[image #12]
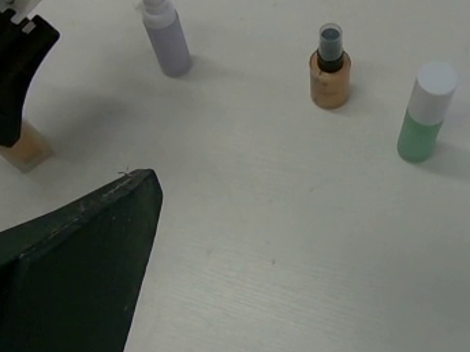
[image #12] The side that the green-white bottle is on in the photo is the right.
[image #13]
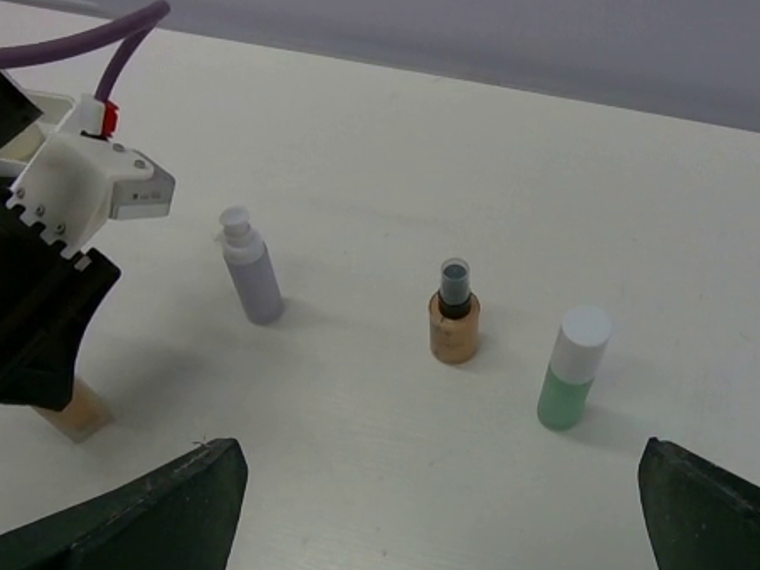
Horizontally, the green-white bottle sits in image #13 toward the right.
